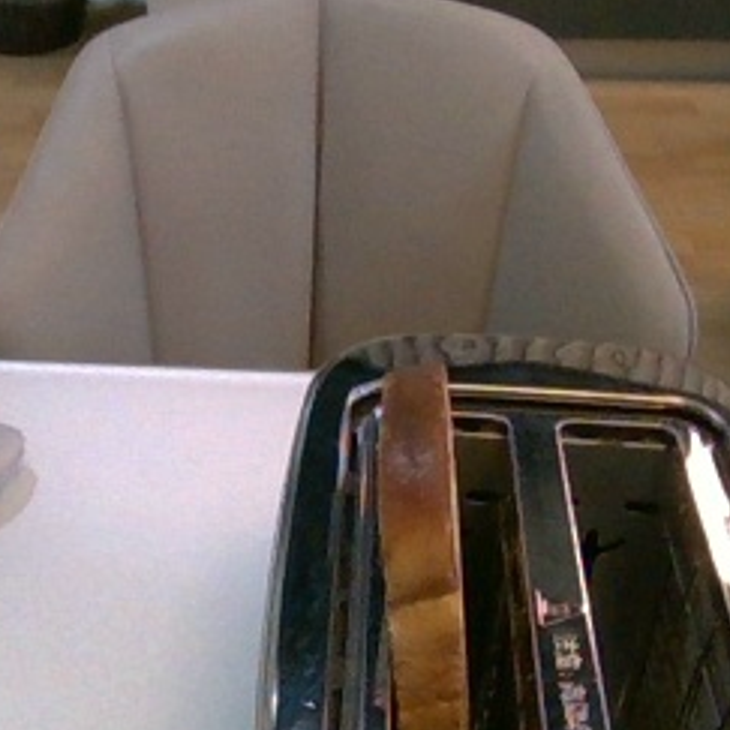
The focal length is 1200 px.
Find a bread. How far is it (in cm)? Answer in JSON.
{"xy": [419, 518], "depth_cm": 30.6}
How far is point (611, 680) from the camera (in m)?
0.43
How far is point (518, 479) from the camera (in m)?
0.37
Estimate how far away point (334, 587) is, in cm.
33.0
